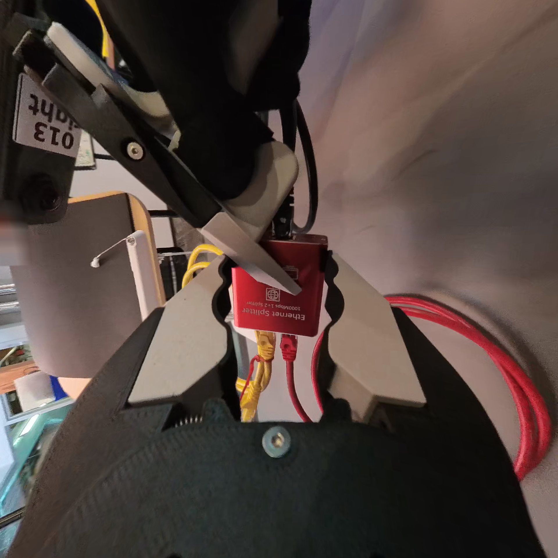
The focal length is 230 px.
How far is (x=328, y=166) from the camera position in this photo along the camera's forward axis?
23.8cm

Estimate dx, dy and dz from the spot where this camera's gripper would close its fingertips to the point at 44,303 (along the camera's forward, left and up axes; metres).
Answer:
(0.253, 0.405, -0.058)

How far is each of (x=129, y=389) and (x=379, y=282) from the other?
0.662 feet

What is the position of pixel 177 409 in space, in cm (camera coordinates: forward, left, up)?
(6.1, 2.6, -3.4)

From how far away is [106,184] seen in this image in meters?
3.68

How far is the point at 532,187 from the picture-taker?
0.13 meters

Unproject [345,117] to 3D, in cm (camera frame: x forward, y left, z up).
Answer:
(21.3, -6.1, 14.7)

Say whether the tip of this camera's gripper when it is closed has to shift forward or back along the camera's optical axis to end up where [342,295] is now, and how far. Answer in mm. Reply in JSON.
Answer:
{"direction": "back", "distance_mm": 56}

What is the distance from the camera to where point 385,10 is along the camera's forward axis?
6.73 inches

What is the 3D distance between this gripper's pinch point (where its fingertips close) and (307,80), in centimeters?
21.3

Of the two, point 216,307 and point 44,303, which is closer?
point 216,307

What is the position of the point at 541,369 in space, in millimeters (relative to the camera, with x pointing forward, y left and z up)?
(135, -152, -52)

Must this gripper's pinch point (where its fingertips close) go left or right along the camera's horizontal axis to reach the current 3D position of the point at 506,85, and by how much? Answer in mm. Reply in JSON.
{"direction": "right", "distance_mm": 124}

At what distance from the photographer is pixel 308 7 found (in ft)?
0.35

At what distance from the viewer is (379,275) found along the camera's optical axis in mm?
211

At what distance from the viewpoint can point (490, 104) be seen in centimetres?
13.4

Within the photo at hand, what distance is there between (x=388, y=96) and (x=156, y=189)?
0.19 meters

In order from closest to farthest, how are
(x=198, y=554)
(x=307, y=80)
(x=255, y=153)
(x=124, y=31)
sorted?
(x=198, y=554), (x=124, y=31), (x=255, y=153), (x=307, y=80)

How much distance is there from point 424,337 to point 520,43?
0.17m

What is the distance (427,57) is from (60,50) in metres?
0.20

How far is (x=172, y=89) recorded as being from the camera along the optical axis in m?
0.09

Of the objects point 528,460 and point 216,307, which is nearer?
point 216,307

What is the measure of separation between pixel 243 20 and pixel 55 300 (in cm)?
49.0

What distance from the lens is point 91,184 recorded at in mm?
3633

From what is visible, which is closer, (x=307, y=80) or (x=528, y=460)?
(x=528, y=460)

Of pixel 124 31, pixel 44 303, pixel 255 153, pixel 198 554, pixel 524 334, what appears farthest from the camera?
pixel 44 303

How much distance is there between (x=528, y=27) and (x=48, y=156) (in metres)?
0.26
